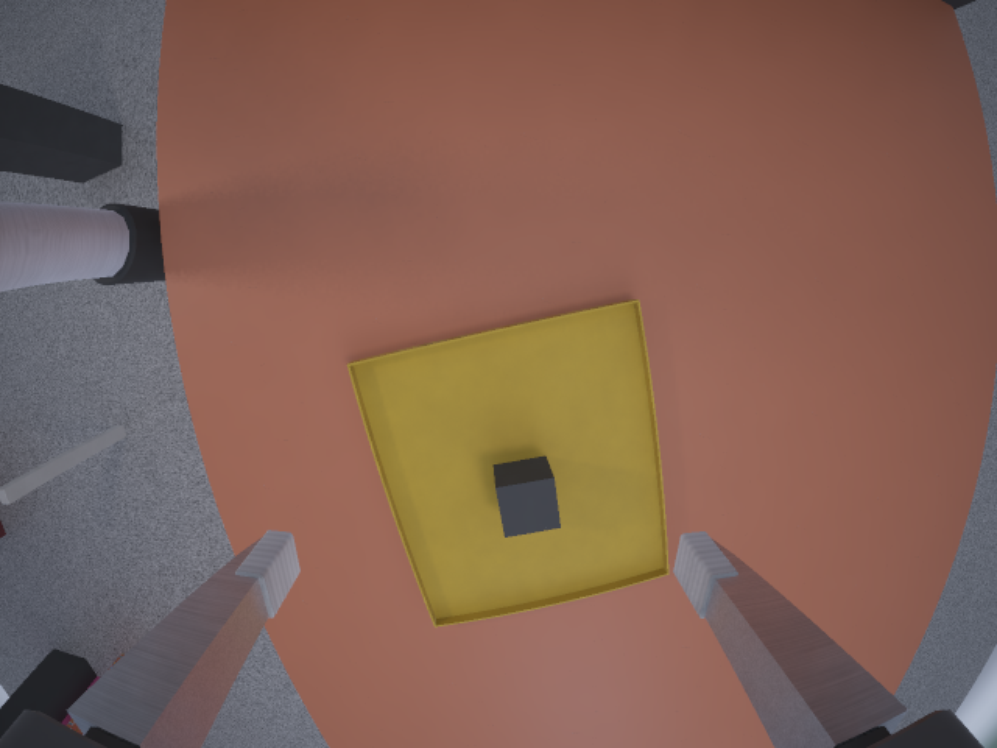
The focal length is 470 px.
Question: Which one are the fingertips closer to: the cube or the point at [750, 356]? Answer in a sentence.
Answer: Go with the cube.

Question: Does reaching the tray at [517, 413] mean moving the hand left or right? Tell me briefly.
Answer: Looks like right.

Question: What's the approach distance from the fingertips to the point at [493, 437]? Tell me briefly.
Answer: Around 33cm forward.

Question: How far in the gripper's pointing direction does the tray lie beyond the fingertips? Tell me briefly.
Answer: Roughly 33cm ahead of the tips.

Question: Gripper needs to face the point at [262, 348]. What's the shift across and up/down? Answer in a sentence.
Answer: Adjust 22cm to the left and 1cm up.

